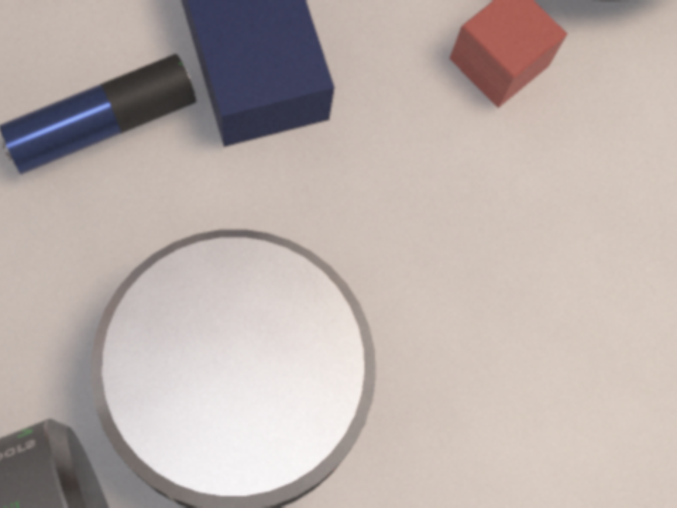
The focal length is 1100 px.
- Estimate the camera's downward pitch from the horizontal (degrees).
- 73 degrees
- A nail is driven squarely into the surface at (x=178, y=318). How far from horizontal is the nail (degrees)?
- 90 degrees
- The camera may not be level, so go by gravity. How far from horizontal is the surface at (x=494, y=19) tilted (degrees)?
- 0 degrees
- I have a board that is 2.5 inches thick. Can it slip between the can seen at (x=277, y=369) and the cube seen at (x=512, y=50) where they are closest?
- Yes
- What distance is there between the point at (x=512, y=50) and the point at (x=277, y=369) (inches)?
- 5.3 inches
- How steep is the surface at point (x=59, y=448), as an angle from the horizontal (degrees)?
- 59 degrees
